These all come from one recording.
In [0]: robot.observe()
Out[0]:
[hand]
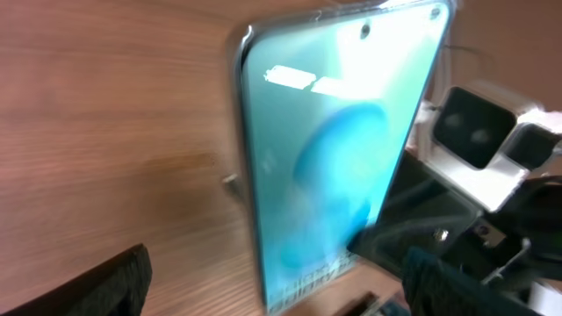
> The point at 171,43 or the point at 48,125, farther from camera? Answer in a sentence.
From the camera's viewpoint, the farther of the point at 171,43 and the point at 48,125 is the point at 171,43.
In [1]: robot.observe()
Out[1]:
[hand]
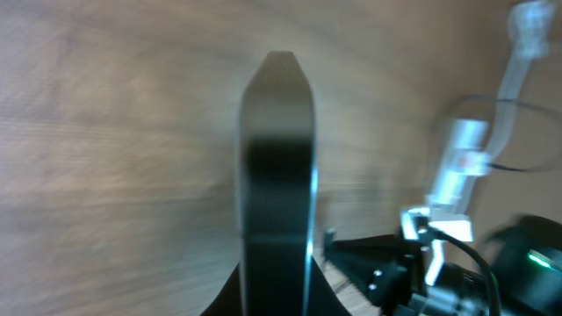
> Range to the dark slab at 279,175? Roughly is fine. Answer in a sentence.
From the lens, the dark slab at 279,175 is about 53 mm away.
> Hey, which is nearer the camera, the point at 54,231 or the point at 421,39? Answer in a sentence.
Between the point at 54,231 and the point at 421,39, the one closer to the camera is the point at 54,231.
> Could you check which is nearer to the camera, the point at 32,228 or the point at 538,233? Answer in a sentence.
Out of the point at 32,228 and the point at 538,233, closest to the camera is the point at 32,228.
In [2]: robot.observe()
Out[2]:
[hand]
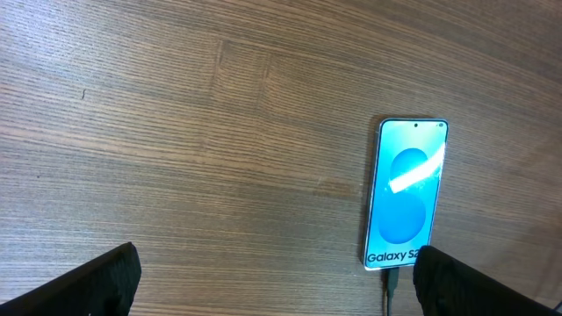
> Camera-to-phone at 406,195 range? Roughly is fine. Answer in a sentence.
Seen from the camera, the phone at 406,195 lies at a depth of 264 mm.
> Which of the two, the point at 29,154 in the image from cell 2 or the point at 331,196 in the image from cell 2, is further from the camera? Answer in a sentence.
For the point at 29,154 in the image from cell 2 versus the point at 331,196 in the image from cell 2, the deeper object is the point at 331,196 in the image from cell 2.
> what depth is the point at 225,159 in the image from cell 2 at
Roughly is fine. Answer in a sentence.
Judging by eye, the point at 225,159 in the image from cell 2 is 226 mm from the camera.
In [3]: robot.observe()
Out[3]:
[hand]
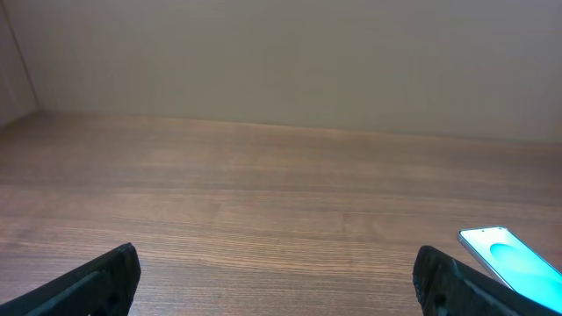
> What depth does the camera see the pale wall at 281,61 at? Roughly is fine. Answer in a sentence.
Relative to the camera, the pale wall at 281,61 sits at a depth of 553 mm.
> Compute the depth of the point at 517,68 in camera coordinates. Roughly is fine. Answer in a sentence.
The point at 517,68 has a depth from the camera of 547 mm.
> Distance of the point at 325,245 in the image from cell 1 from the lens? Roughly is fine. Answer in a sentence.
The point at 325,245 in the image from cell 1 lies at roughly 323 mm from the camera.
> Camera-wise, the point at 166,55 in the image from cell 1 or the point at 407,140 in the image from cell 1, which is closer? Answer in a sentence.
Of the point at 407,140 in the image from cell 1 and the point at 166,55 in the image from cell 1, the one nearer the lens is the point at 166,55 in the image from cell 1.
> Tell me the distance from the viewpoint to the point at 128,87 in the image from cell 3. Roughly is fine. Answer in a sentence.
The photo places the point at 128,87 in the image from cell 3 at a depth of 591 mm.
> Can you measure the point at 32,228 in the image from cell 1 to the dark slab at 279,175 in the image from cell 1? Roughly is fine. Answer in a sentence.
A string stretched from the point at 32,228 in the image from cell 1 to the dark slab at 279,175 in the image from cell 1 would measure 195 mm.
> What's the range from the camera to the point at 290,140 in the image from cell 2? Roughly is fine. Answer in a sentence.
Judging by eye, the point at 290,140 in the image from cell 2 is 235 mm from the camera.
